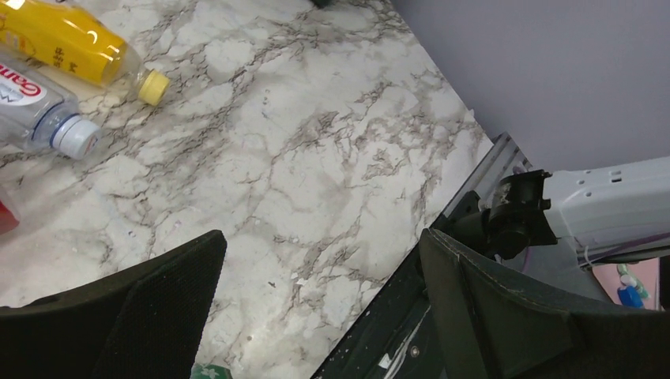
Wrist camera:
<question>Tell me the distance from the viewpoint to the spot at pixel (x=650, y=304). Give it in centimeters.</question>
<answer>around 75.8 centimeters</answer>
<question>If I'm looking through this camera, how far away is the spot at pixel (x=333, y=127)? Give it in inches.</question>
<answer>around 18.1 inches</answer>
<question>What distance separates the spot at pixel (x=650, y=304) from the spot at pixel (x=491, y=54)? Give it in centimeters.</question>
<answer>around 66.5 centimeters</answer>
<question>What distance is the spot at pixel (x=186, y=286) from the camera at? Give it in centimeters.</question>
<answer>around 10.9 centimeters</answer>
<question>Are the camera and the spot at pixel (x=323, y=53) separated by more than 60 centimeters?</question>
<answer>no</answer>
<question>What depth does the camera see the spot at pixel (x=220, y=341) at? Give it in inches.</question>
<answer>around 11.8 inches</answer>
